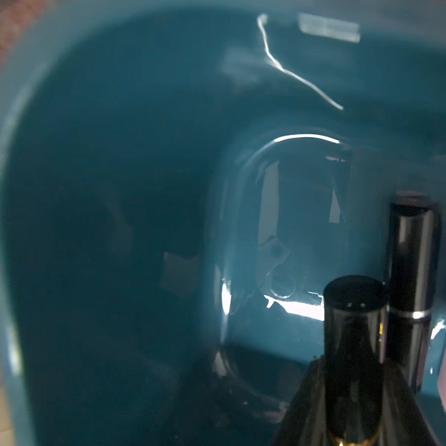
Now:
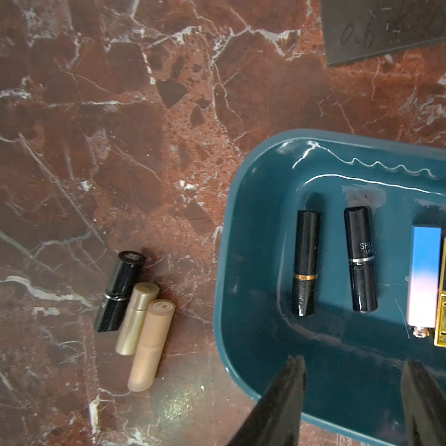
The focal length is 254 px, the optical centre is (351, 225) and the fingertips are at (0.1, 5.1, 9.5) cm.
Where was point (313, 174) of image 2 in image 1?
[276, 132]
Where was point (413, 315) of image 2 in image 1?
out of view
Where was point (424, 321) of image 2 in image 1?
out of view
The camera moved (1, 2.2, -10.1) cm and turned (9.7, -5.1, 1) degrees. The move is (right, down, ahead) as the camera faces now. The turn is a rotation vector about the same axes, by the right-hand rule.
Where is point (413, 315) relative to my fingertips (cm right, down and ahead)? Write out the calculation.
Match in image 1: out of view, so can't triangulate
Depth by eye ~ 18.7 cm
Right of the camera ~ 4.5 cm
Down from the camera ~ 6.2 cm
From the fingertips = (right, down, depth) - fingertips = (4.5, 6.2, 18.7) - (0.1, 5.1, 9.5) = (4.4, 1.1, 9.2) cm
Between the fingers? no
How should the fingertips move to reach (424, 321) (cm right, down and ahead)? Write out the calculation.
Match in image 1: out of view, so can't triangulate
Depth by eye ~ 18.6 cm
Right of the camera ~ 5.4 cm
Down from the camera ~ 6.6 cm
From the fingertips = (right, down, depth) - fingertips = (5.4, 6.6, 18.6) - (0.1, 5.1, 9.5) = (5.3, 1.5, 9.1) cm
Between the fingers? no
